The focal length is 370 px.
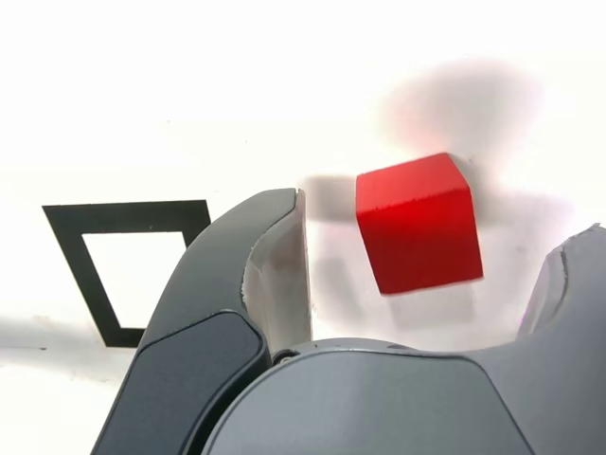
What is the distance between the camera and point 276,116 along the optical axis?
16.1cm

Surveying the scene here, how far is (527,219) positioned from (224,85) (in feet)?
0.487

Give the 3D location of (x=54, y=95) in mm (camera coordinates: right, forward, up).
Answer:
(-115, 171, 62)

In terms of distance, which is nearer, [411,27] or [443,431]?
[443,431]

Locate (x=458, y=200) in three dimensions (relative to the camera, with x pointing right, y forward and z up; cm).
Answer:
(5.5, 12.8, 1.0)

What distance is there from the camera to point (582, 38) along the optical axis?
13.3 cm

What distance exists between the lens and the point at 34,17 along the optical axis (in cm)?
15.6

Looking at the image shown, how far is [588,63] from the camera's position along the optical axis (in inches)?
5.38

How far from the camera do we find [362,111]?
0.156 metres

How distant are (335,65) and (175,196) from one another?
0.327ft

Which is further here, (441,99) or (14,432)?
(14,432)

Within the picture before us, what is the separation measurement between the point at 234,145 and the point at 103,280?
12.3 centimetres

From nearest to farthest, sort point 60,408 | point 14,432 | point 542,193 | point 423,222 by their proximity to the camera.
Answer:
point 423,222 < point 542,193 < point 60,408 < point 14,432

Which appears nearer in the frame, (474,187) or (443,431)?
(443,431)

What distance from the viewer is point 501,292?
0.615ft

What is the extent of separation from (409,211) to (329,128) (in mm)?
54

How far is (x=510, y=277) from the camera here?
0.599ft

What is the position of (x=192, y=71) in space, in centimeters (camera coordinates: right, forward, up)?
(-4.6, 15.7, 6.7)

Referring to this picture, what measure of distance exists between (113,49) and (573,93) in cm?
18.9

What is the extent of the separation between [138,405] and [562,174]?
0.580 ft

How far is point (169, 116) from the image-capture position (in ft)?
0.551

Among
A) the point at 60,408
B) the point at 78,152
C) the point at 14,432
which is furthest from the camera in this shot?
the point at 14,432

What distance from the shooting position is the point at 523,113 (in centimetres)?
14.7
